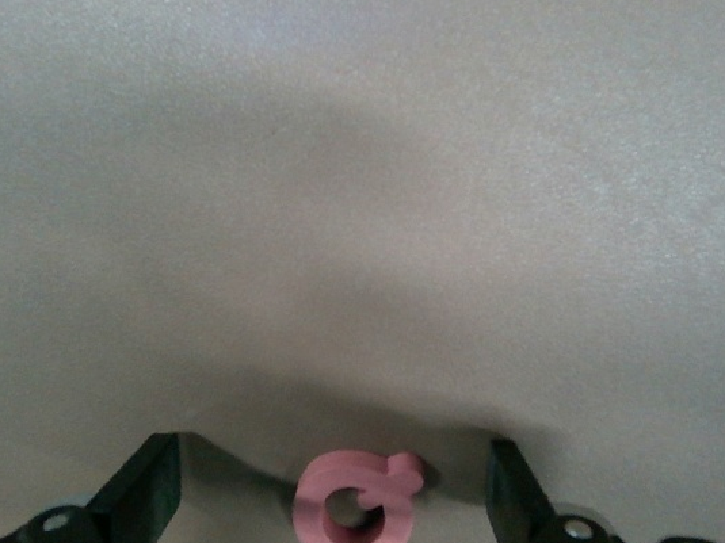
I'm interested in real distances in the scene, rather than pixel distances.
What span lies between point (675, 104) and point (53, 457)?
189mm

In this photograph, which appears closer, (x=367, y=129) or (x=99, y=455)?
(x=367, y=129)

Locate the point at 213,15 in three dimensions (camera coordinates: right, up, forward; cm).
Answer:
(-3.5, 6.1, 12.3)

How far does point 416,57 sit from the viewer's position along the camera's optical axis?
123 millimetres

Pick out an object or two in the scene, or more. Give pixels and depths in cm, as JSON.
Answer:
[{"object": "small pink letter", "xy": [353, 511], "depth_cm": 15.0}]

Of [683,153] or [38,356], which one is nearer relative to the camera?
[683,153]

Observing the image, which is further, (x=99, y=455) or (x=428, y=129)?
(x=99, y=455)

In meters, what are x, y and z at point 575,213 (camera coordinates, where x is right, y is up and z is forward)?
(0.052, 0.014, 0.128)

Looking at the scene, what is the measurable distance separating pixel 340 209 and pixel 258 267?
2.6cm

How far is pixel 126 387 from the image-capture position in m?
0.145

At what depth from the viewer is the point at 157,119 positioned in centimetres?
12.9

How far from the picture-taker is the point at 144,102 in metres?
0.128

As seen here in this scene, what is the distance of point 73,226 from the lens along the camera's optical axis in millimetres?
136

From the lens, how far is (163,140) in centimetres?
13.0

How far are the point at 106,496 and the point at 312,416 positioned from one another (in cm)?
5.2

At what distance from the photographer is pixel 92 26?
0.125 meters

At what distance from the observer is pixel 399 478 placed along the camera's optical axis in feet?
0.452

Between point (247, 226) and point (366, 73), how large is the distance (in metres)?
0.048
